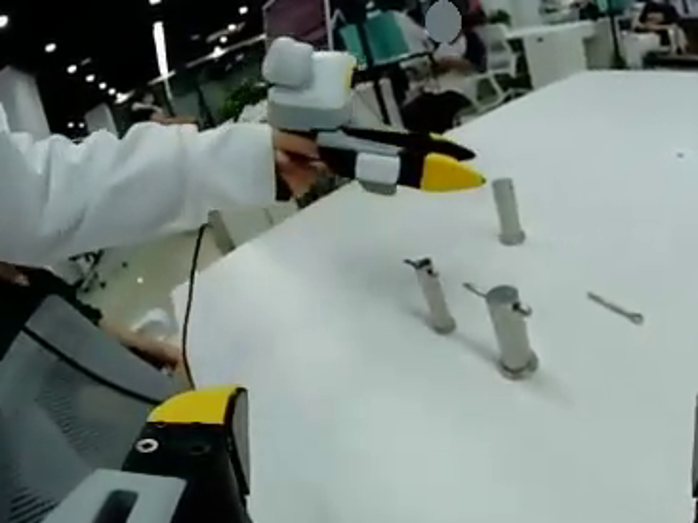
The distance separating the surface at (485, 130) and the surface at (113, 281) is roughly 360.7 cm.
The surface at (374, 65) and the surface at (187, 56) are 388.9 cm apart.
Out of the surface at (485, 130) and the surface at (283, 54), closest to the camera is the surface at (283, 54).
